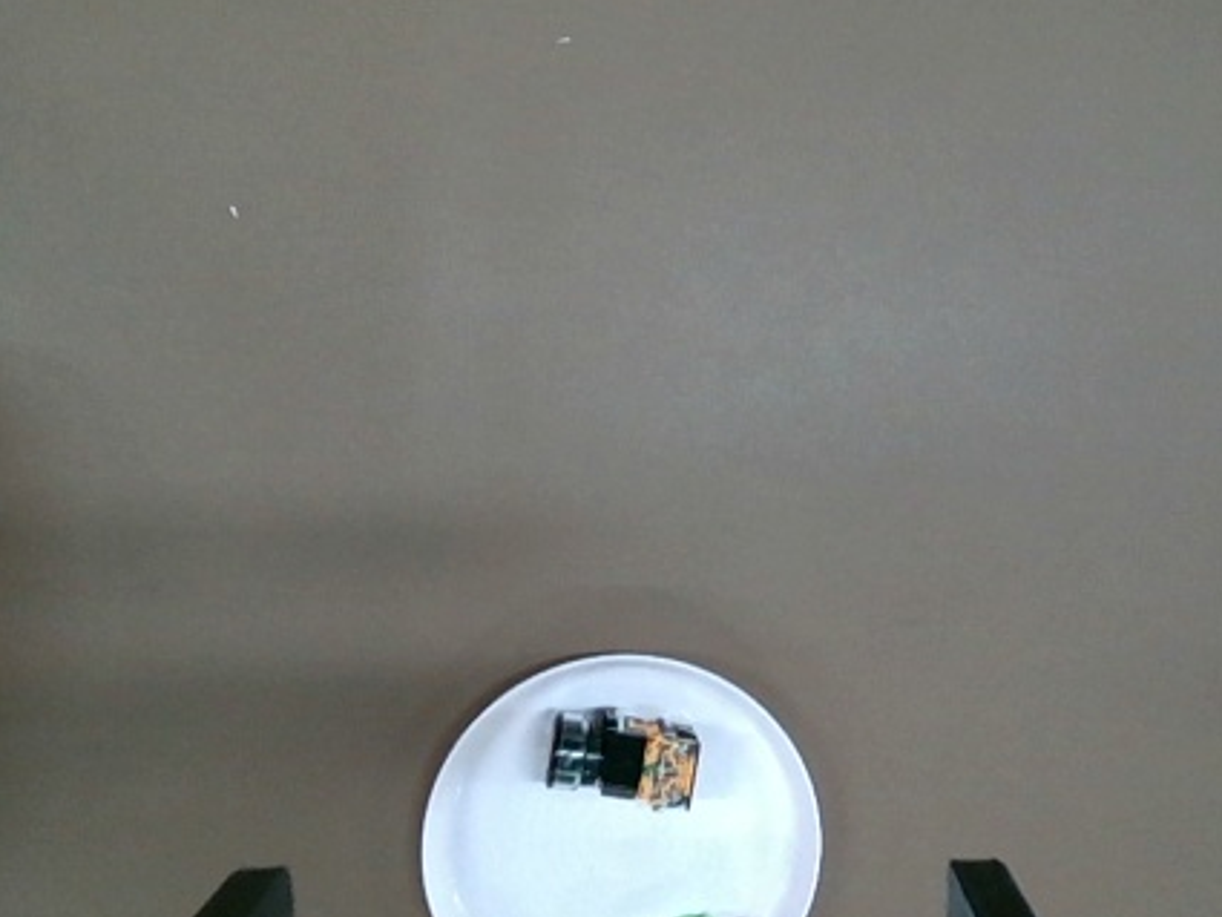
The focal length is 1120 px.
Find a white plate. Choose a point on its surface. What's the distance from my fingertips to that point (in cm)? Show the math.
Where the fingertips would meet: at (620, 886), depth ≈ 16.4 cm
White plate: at (544, 878), depth ≈ 52.4 cm
Forward = object depth - fingertip depth = 52.4 - 16.4 = 36.0 cm
Right of the fingertips ≈ -5.9 cm
Down from the fingertips ≈ 12.7 cm
Distance = √(forward² + right² + down²) = √(36.0² + (-5.9)² + 12.7²) = 38.6 cm
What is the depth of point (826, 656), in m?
0.532
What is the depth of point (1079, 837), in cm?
54.8
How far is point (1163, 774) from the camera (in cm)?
54.9
